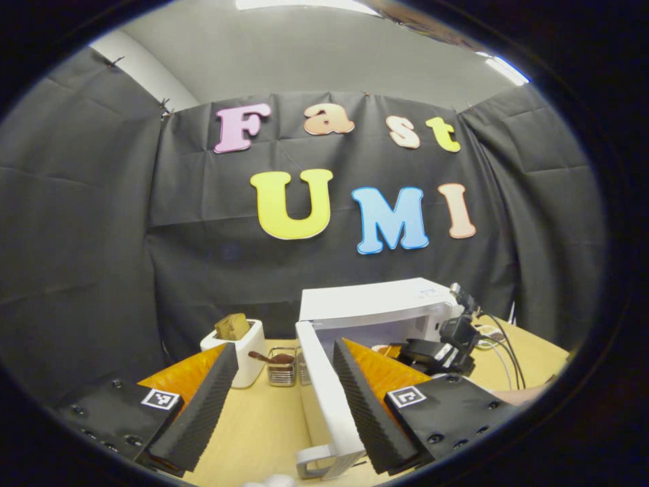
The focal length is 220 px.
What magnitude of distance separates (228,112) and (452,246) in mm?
1408

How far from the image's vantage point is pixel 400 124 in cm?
103.0

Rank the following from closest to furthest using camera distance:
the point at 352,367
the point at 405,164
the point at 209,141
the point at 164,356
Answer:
1. the point at 352,367
2. the point at 164,356
3. the point at 209,141
4. the point at 405,164

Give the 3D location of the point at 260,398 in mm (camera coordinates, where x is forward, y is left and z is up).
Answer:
(417, 143, -469)

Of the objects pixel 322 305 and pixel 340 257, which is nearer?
pixel 322 305

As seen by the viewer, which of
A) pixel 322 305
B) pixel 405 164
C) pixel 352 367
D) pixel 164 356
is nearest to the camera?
pixel 352 367

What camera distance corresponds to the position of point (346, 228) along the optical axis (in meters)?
0.906

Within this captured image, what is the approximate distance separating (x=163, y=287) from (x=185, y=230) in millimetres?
298

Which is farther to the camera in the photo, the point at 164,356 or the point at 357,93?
the point at 357,93

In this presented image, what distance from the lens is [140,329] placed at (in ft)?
1.785

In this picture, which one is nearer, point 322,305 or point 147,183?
point 322,305

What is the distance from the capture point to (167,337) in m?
0.697

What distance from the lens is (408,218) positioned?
955 mm

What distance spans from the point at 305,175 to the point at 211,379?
92.6 centimetres

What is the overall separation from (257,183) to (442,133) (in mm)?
1212

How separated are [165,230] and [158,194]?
0.198 meters

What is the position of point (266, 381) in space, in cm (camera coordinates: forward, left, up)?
(50.4, 14.8, -46.6)

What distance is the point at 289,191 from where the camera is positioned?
2.924 feet

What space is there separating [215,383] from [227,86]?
2.578 metres

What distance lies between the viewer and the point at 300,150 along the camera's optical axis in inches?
36.41

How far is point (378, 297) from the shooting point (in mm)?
563

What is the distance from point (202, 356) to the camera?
0.333 ft

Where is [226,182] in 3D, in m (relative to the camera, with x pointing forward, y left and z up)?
(0.833, 0.416, 0.304)
